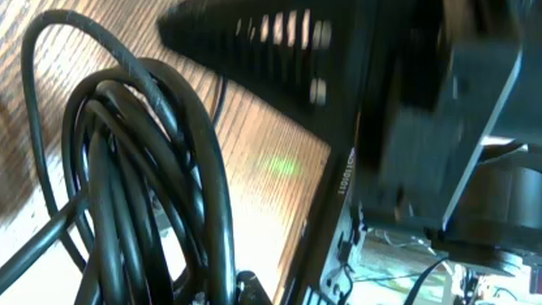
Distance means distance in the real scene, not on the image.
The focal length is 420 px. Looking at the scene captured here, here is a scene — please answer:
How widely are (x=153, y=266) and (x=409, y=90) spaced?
0.248 ft

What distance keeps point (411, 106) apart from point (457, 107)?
12mm

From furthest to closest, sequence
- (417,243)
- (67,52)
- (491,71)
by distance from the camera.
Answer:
(417,243)
(67,52)
(491,71)

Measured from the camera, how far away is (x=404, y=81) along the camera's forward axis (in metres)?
0.112

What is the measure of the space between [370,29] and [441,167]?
0.041 meters

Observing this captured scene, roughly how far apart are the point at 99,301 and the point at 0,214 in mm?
83

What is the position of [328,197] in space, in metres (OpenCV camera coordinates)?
(0.047, 0.037, 0.361)

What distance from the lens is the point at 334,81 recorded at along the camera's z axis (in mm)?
130

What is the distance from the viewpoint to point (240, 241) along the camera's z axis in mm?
282

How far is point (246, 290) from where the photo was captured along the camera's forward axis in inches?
3.16

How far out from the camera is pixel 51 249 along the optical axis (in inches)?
6.49

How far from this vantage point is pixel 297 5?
120mm

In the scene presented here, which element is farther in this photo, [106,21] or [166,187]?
[106,21]

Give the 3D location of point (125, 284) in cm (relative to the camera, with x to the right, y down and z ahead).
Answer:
(-3.2, 2.9, 9.1)

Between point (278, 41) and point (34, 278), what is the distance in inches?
5.15

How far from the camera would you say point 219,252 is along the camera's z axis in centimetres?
8.0

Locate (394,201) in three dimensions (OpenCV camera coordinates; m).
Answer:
(0.035, 0.014, 0.127)

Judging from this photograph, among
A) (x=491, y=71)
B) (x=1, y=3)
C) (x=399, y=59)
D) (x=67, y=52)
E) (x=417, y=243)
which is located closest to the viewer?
(x=491, y=71)

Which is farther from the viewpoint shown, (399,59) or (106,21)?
(106,21)

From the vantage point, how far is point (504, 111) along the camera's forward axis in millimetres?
120

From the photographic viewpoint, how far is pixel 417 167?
115 millimetres

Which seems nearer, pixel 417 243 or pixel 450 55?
pixel 450 55

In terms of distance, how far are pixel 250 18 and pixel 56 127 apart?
9.1cm
